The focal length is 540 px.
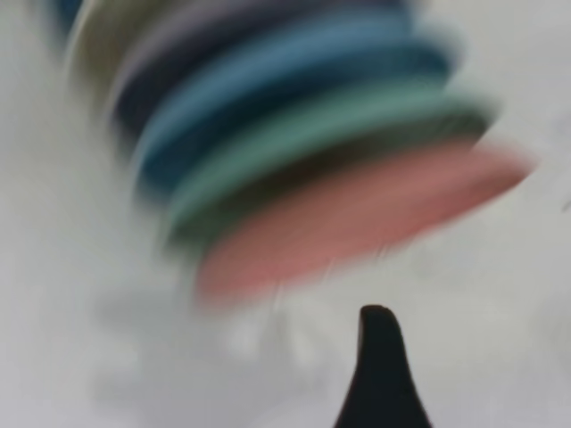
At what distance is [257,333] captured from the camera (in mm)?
359

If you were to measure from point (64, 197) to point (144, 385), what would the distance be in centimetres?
14.3

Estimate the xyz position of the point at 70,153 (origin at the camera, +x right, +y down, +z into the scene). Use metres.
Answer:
(-0.159, -0.048, 0.395)

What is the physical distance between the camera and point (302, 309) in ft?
1.200

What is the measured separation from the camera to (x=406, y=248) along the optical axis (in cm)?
38.4

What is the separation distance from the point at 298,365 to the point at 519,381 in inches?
5.78

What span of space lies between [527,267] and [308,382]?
0.172 meters

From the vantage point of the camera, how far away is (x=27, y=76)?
41.1cm

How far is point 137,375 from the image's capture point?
34.9 centimetres

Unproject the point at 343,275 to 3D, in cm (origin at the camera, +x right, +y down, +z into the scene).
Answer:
(3.6, 3.7, 37.7)

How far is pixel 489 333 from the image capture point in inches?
14.62

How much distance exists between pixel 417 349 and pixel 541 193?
0.147 m

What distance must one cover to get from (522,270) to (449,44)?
0.589ft

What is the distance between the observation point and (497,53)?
1.405 ft

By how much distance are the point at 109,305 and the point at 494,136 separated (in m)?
0.300

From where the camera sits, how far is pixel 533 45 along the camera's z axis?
43.0 cm

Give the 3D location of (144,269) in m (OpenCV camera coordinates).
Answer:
(-0.100, 0.033, 0.371)

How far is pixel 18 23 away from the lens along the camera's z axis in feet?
1.384
